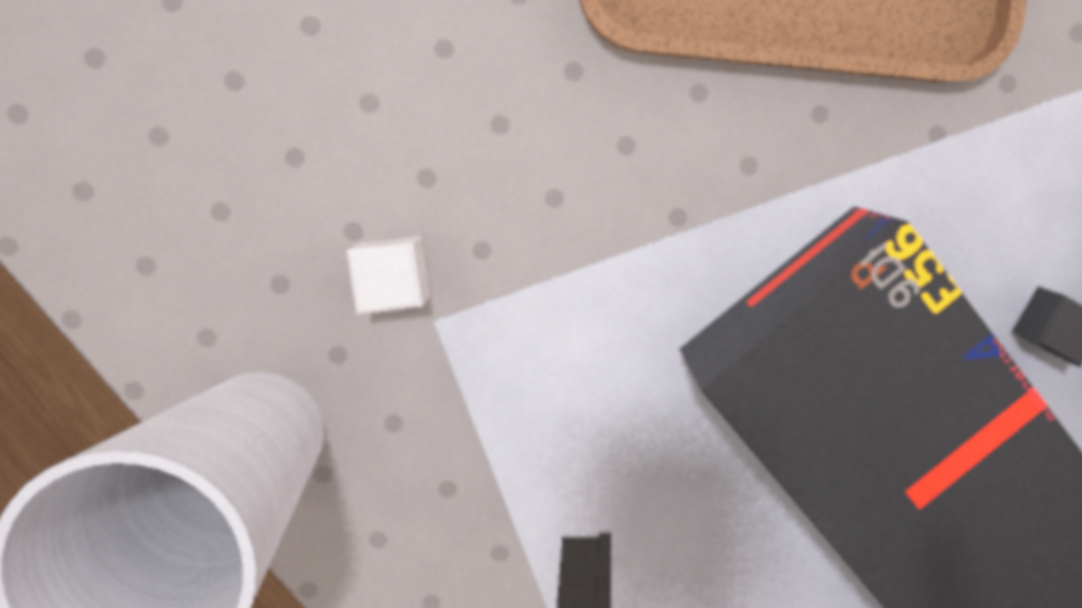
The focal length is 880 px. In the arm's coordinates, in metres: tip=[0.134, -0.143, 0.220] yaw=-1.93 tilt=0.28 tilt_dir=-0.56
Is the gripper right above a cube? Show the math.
Cube: at (388, 275)
Spot straight below the gripper: (678, 269)
Error right in the image ~ -0.107 m
Error up in the image ~ 0.000 m
Image right, in the arm's axes = (cos(yaw), sin(yaw)) = (cos(-1.93), sin(-1.93)) = (-0.352, -0.936)
Image up, in the arm's axes = (-sin(yaw), cos(yaw)) = (0.936, -0.352)
Move = error right * image right + error up * image up = -0.107 * (-0.352, -0.936) + 0.000 * (0.936, -0.352) = (0.038, 0.100) m
New position = tip + move = (0.134, -0.143) + (0.038, 0.100) = (0.172, -0.043) m
Distance to move = sqrt(0.038**2 + 0.100**2) = 0.107 m
Lined up (within 0.02 m)? 0.107 >= 0.02, so no
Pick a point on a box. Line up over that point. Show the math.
Box: at (939, 473)
Spot straight below the gripper: (678, 269)
Error right in the image ~ 0.086 m
Error up in the image ~ -0.062 m
Image right, in the arm's axes = (cos(yaw), sin(yaw)) = (cos(-1.93), sin(-1.93)) = (-0.352, -0.936)
Image up, in the arm's axes = (-sin(yaw), cos(yaw)) = (0.936, -0.352)
Move = error right * image right + error up * image up = 0.086 * (-0.352, -0.936) + (-0.062) * (0.936, -0.352) = (-0.088, -0.059) m
New position = tip + move = (0.134, -0.143) + (-0.088, -0.059) = (0.046, -0.202) m
Distance to move = sqrt((-0.088)**2 + (-0.059)**2) = 0.106 m
Lined up already (within 0.02 m)? 0.106 >= 0.02, so no
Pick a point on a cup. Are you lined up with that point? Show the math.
Cup: at (152, 540)
Spot straight below the gripper: (678, 269)
Error right in the image ~ -0.178 m
Error up in the image ~ -0.083 m
Image right, in the arm's axes = (cos(yaw), sin(yaw)) = (cos(-1.93), sin(-1.93)) = (-0.352, -0.936)
Image up, in the arm's axes = (-sin(yaw), cos(yaw)) = (0.936, -0.352)
Move = error right * image right + error up * image up = -0.178 * (-0.352, -0.936) + (-0.083) * (0.936, -0.352) = (-0.015, 0.196) m
New position = tip + move = (0.134, -0.143) + (-0.015, 0.196) = (0.119, 0.053) m
Distance to move = sqrt((-0.015)**2 + 0.196**2) = 0.197 m
Lined up (within 0.02 m)? 0.197 >= 0.02, so no
